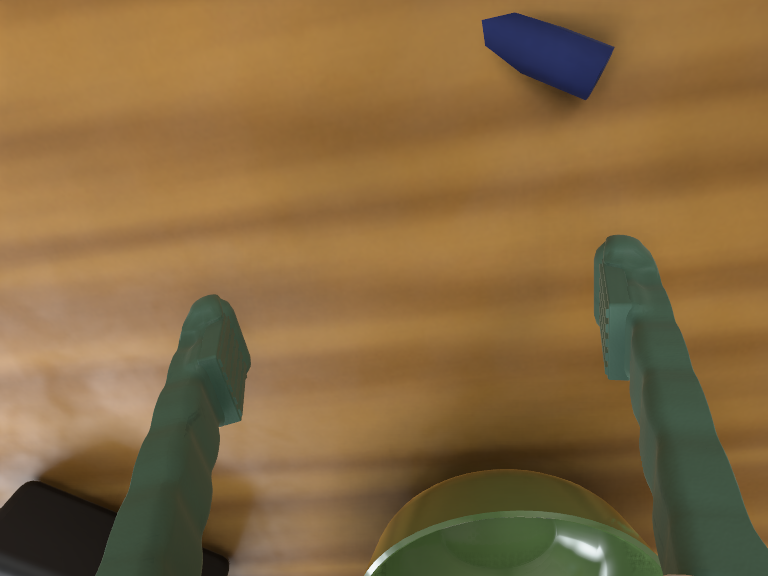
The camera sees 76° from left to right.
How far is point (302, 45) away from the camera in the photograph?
173mm

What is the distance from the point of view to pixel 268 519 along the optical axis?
0.947 ft

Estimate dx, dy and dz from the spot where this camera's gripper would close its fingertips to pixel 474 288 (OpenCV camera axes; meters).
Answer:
(0.030, -0.006, 0.036)

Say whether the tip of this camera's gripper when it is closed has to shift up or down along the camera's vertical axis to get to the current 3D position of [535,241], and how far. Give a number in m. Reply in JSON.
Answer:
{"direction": "up", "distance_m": 0.025}

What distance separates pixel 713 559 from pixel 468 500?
15.4 cm

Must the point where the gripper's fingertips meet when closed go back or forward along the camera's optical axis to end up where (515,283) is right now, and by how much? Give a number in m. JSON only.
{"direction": "forward", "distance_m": 0.034}

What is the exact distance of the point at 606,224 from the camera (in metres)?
0.196

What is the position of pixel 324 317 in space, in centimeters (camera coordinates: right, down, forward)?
(-2.7, 1.3, 22.3)

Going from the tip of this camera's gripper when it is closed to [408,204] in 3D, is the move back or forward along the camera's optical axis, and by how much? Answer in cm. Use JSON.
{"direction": "forward", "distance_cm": 2.1}

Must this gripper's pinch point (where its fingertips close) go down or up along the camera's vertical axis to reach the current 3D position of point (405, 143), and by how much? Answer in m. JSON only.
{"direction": "up", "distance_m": 0.061}

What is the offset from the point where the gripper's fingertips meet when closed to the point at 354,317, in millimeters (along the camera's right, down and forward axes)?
(-23, 7, 46)

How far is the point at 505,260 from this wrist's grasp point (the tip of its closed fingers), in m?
0.054

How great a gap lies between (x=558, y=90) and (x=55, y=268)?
0.732ft

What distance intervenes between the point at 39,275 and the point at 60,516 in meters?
0.143

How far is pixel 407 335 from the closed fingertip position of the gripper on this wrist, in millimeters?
51

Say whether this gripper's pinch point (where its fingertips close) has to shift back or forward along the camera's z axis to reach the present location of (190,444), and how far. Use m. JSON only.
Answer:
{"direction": "back", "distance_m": 0.060}

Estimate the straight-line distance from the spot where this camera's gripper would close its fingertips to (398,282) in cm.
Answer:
3.8

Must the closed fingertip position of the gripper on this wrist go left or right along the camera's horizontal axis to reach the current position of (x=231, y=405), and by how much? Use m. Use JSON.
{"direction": "left", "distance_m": 0.056}

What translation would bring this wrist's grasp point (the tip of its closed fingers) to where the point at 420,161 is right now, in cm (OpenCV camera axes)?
(0.5, -5.5, 1.3)

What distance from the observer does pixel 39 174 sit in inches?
7.88
